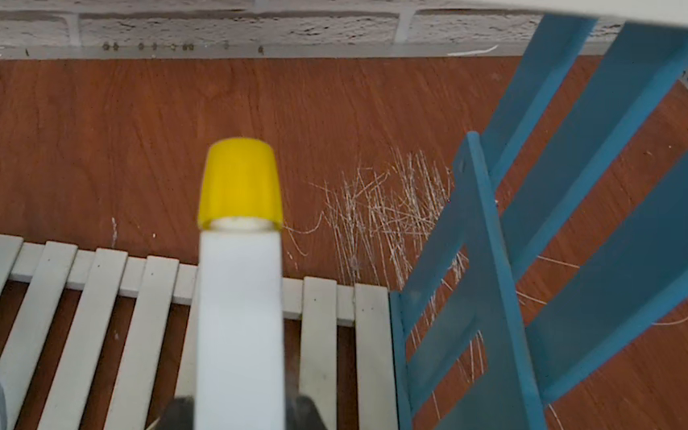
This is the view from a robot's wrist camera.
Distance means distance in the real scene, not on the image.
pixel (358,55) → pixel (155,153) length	8.6 in
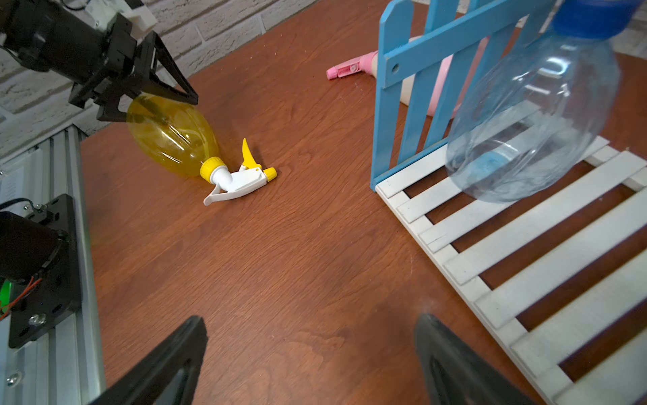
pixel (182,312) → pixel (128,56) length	10.2 in
